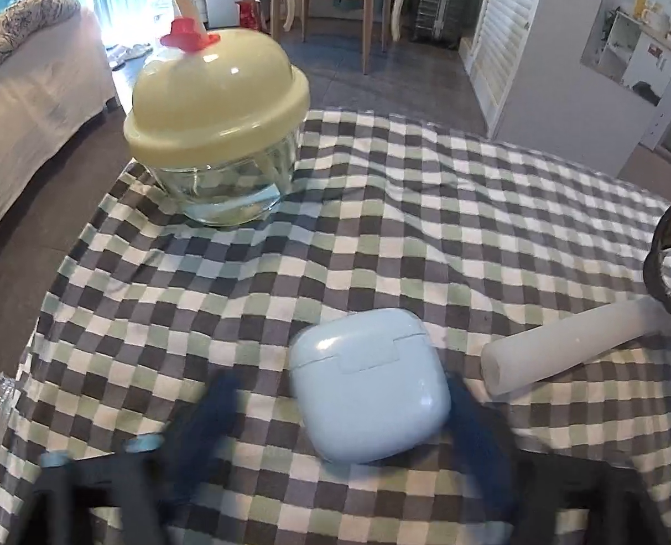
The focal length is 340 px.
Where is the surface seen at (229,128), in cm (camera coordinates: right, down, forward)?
(-3.7, -5.2, 10.9)

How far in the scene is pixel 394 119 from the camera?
19.7 centimetres

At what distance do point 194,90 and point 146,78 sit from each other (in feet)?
0.085

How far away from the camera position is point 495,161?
0.188m

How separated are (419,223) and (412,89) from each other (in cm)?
142.8

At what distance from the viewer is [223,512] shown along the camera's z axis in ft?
0.287

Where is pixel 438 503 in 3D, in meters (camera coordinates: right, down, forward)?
(0.035, 0.077, 0.091)

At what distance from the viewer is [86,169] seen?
0.970 meters

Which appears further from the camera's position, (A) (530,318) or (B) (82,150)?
(B) (82,150)

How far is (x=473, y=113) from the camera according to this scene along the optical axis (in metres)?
1.246

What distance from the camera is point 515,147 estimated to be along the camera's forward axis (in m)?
0.197

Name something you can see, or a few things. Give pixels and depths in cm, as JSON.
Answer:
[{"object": "light blue earbud case", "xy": [370, 385], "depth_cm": 9.8}, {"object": "white tube", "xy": [567, 346], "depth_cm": 11.6}, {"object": "yellow lid", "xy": [218, 130], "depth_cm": 10.8}]

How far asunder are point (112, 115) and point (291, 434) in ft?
5.449

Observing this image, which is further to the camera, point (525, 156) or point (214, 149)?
point (525, 156)

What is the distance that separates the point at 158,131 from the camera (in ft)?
0.350

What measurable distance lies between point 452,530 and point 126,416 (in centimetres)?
12.3

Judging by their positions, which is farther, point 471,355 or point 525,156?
point 525,156

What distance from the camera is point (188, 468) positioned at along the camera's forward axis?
0.066 metres
